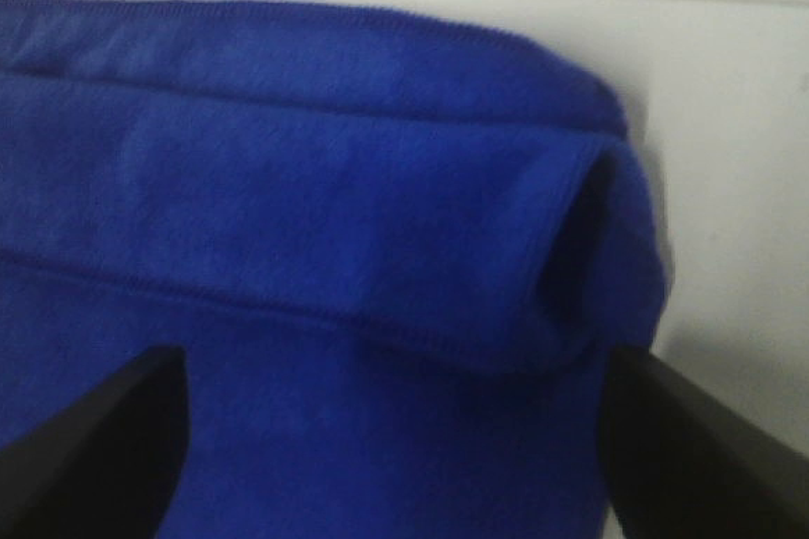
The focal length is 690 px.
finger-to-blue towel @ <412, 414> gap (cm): 4.3
